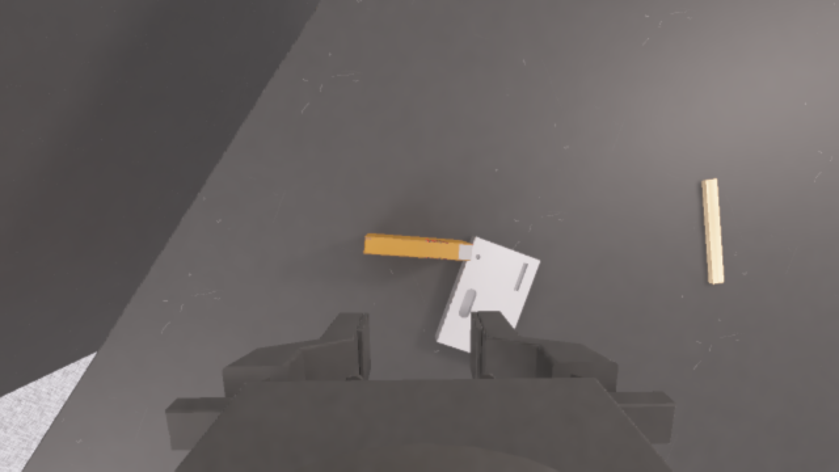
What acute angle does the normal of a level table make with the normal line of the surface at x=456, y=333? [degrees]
around 0°

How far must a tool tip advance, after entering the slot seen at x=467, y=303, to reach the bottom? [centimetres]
around 0.6 cm

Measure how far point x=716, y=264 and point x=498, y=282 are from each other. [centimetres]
around 19.6 cm

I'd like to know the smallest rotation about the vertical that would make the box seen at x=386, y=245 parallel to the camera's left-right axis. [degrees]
around 5°

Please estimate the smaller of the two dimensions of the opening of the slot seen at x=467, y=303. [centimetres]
around 0.9 cm

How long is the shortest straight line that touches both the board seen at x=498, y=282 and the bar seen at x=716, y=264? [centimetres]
around 15.5 cm

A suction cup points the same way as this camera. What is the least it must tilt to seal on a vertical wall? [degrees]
around 84°

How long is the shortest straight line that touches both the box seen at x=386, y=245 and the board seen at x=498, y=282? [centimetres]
around 0.5 cm

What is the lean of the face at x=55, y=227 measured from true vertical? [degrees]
around 0°

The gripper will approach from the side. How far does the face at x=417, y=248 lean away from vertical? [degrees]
around 89°

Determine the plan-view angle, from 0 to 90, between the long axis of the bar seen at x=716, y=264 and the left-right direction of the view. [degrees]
around 83°

